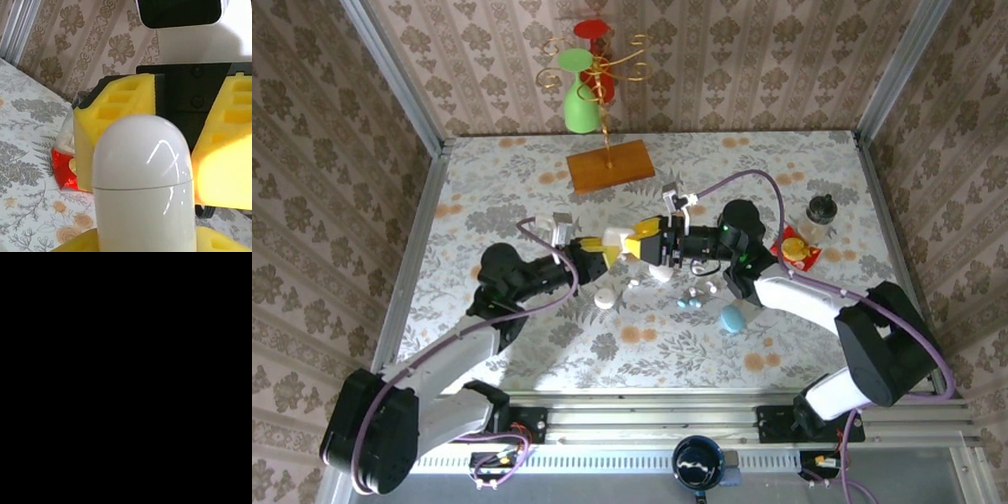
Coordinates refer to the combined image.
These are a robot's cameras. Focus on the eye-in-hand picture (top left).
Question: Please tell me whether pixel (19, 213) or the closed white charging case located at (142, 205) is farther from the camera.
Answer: pixel (19, 213)

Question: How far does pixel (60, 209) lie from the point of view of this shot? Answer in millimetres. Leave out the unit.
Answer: 487

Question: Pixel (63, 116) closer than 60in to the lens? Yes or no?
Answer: yes

